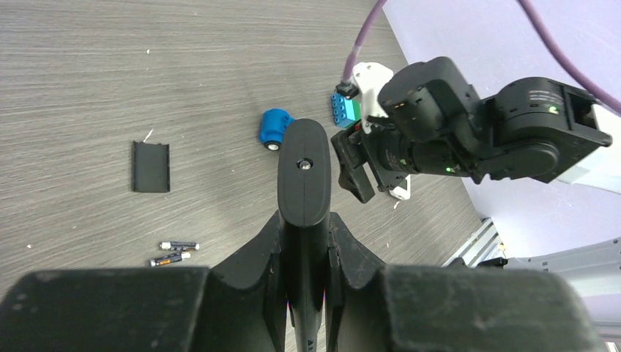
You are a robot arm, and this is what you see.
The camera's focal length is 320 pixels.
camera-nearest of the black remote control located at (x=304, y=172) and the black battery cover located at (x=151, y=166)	The black remote control
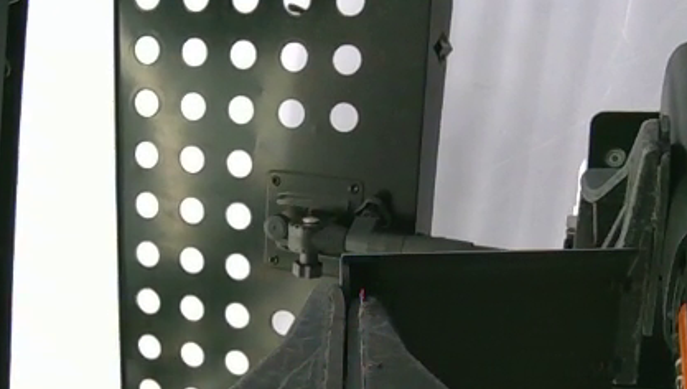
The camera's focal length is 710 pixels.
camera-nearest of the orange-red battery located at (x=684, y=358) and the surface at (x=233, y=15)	The orange-red battery located at (x=684, y=358)
